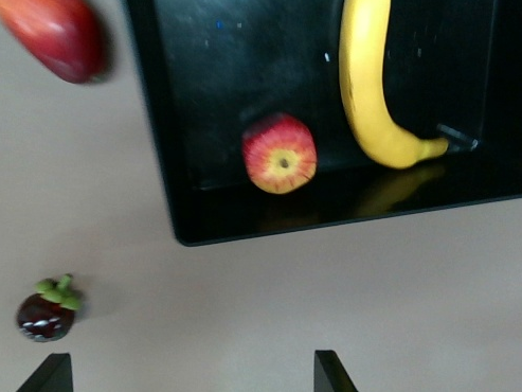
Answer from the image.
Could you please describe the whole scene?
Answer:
A black tray holding a yellow banana and a red and yellow apple sits on a pale surface. Outside the tray are a glossy red fruit at the upper left and a small, dark round fruit with a green top at the lower left. Two dark gripper tips show at the bottom edge of the photo.
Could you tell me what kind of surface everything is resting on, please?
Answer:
A plain, pale greyish-beige surface.
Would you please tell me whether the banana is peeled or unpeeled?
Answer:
Unpeeled.
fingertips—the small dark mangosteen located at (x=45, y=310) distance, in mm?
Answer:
330
